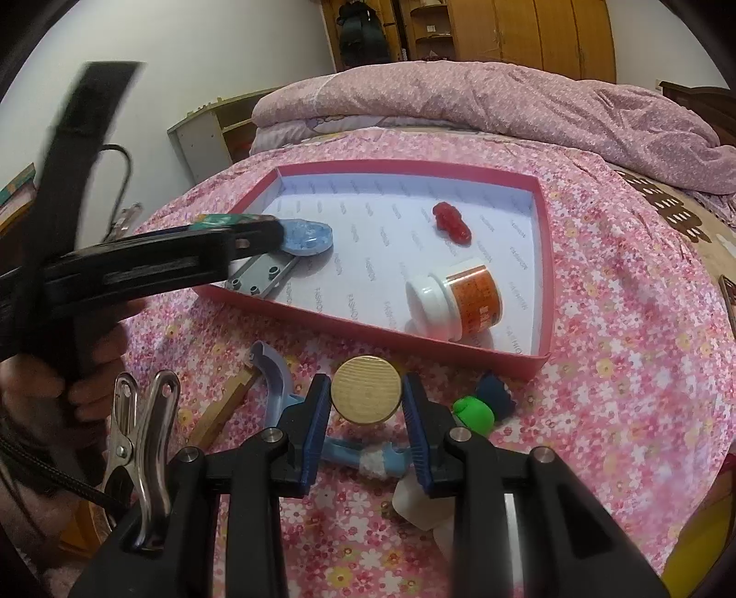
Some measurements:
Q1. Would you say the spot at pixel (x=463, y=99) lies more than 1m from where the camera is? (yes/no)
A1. No

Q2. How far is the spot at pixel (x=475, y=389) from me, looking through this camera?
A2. About 0.130m

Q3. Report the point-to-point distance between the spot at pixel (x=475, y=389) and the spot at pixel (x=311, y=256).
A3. About 0.163m

